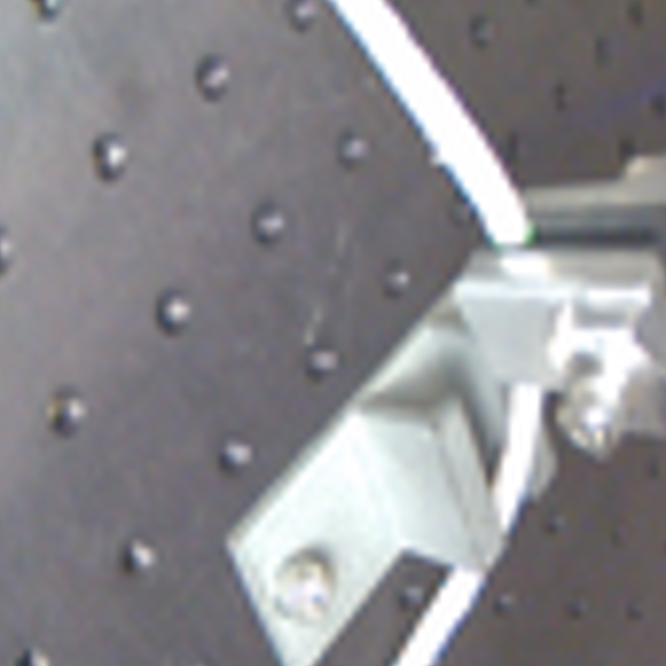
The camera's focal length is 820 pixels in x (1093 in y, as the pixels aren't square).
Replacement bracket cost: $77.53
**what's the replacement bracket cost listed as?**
The replacement bracket cost is listed as $77.53.

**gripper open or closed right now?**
I can't tell, since no gripper fingers are clearly identifiable in this view.

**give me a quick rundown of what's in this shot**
A light-coloured angled bracket sits on a dark surface dotted with a regular pattern of small round spots. A white cord or tube runs down from the top, passes by the bracket and continues off the bottom edge. The image is blurry, and there are shiny screw-like heads on the hardware.

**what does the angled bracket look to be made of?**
Metal, by the look of it

**Distance between the point @ (419, 481) and point (599, 544) please
Round it. Answer in a sentence.**
Point (599, 544) lies at a distance from the point @ (419, 481) of about 4 inches.

**Which is closer: point (450, 505), point (599, 544)? Answer in a sentence.**
When point (450, 505) and point (599, 544) are compared by distance to the camera, the closer is point (450, 505).

